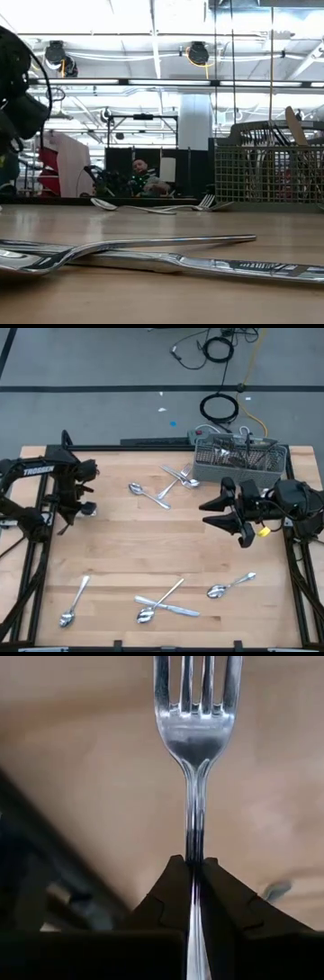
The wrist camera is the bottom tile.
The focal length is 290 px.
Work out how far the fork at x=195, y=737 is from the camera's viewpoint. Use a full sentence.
The distance between the lens and the fork at x=195, y=737 is 9.1 cm.
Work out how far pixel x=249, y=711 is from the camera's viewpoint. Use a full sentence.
The distance between the lens and pixel x=249, y=711 is 11.9 cm.
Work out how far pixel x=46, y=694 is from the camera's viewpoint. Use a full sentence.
The distance between the lens and pixel x=46, y=694 is 11.2 cm.
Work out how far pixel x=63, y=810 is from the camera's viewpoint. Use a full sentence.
The distance between the lens and pixel x=63, y=810 is 17.2 cm.
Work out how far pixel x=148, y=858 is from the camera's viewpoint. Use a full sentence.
The distance between the lens and pixel x=148, y=858 is 22.4 cm.
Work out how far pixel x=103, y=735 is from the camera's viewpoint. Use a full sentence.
The distance between the lens and pixel x=103, y=735 is 12.9 cm.
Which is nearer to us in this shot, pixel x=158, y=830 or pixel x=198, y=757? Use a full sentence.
Measured from the camera, the closer of pixel x=158, y=830 and pixel x=198, y=757 is pixel x=198, y=757.
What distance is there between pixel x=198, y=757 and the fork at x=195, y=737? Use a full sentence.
The segment joining pixel x=198, y=757 and the fork at x=195, y=737 has a length of 0.6 cm.
